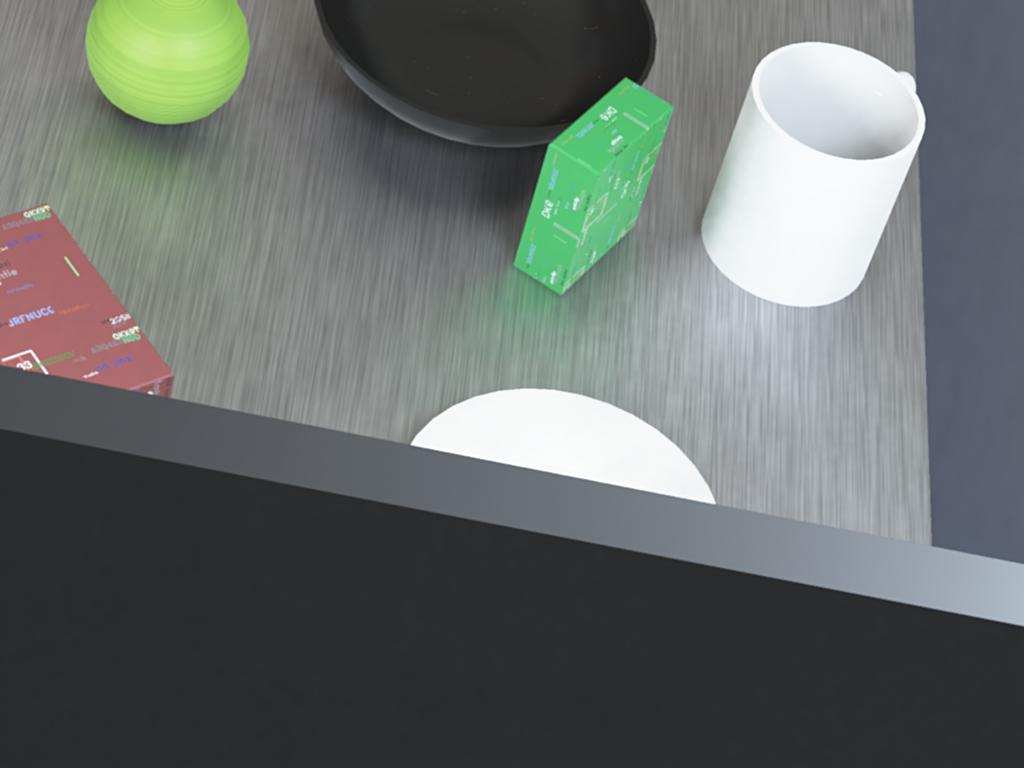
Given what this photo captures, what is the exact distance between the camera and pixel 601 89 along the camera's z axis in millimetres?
1536

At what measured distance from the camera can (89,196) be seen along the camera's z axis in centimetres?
143.0

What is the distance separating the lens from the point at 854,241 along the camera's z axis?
1455 mm

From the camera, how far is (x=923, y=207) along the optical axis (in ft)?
8.757

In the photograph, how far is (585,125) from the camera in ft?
4.634

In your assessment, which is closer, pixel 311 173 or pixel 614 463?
pixel 614 463

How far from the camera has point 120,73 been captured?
1.430 meters

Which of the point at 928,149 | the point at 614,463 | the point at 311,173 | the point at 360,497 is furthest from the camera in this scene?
the point at 928,149

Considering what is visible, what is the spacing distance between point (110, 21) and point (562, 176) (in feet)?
0.762

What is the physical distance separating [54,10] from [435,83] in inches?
7.82

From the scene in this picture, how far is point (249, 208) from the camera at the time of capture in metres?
1.447

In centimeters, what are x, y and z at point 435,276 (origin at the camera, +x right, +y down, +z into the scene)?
(-3.7, -5.2, 144.2)

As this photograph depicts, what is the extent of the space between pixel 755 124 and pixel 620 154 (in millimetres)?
72

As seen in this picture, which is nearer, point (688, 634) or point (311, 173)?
point (688, 634)

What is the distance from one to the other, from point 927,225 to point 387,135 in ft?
3.990

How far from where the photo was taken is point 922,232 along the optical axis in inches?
104.47

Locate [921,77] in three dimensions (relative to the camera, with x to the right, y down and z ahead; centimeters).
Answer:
(38.5, -28.8, 278.3)
